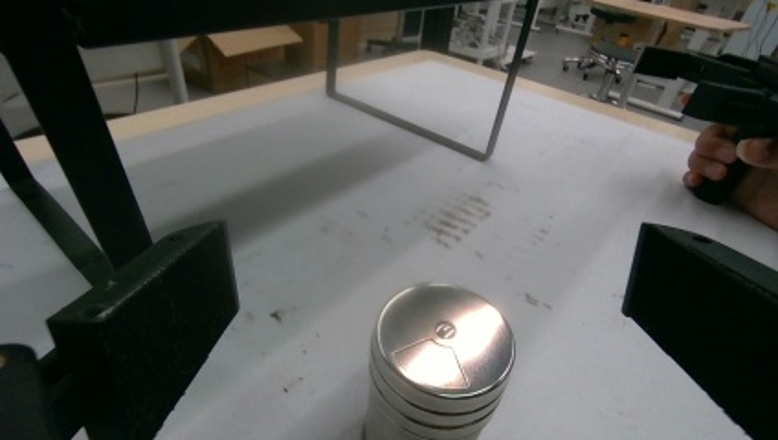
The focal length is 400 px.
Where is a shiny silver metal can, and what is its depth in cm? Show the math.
Position in the image: (441, 341)
Edges: (371, 359), (510, 370)
Size in pixels = √((510 − 371)² + (370 − 359)²) = 139 px
Actual size ≈ 3.8 cm
Depth = focal length × actual size ÷ size in pixels = 400 × 3.8 ÷ 139 = 10.9 cm
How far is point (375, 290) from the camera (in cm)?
23.0
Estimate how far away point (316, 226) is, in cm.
27.1
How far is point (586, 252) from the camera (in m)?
0.279
